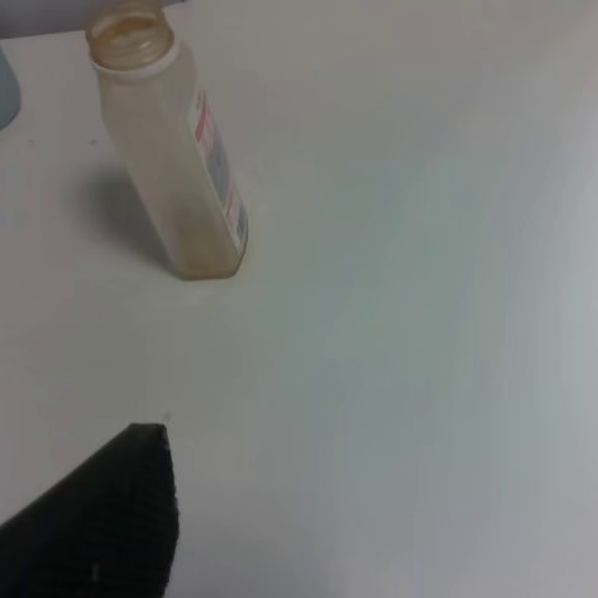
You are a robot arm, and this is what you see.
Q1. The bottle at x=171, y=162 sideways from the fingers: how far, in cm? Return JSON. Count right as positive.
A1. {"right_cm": -10.4}

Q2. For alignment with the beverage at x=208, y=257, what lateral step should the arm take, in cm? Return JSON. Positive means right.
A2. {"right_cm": -10.0}

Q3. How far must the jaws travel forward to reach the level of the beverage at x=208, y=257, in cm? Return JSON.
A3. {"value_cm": 28.0}

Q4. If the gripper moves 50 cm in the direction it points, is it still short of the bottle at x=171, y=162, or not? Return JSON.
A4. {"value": false}

